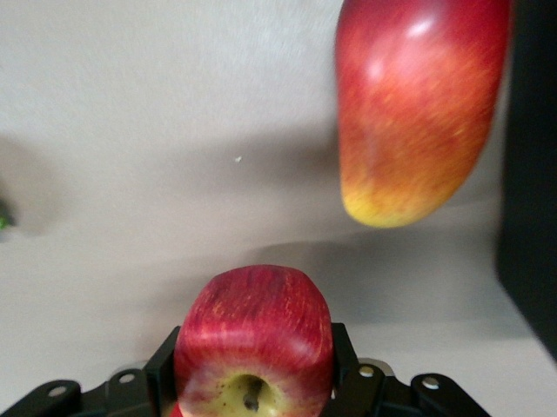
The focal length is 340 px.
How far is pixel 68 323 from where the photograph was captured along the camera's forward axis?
24.2 centimetres

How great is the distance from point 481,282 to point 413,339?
2.17 inches

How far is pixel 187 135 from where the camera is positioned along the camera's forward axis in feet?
0.60

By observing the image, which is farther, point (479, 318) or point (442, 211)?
point (479, 318)

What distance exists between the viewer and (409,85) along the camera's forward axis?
0.375 ft

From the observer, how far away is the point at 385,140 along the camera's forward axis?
0.416 feet

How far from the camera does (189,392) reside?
121 mm

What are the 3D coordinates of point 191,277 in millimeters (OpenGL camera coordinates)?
(-58, -42, -217)

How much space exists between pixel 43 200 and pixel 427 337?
256 mm

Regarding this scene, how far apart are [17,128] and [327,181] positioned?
17.9 centimetres

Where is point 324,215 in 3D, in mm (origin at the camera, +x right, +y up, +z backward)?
(24, -2, -193)

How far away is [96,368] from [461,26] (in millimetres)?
306

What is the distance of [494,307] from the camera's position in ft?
0.66

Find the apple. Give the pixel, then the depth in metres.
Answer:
(254, 340), 0.112 metres

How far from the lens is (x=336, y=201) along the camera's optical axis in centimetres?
18.9

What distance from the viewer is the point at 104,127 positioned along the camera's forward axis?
0.611 feet

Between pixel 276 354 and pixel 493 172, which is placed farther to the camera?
pixel 493 172
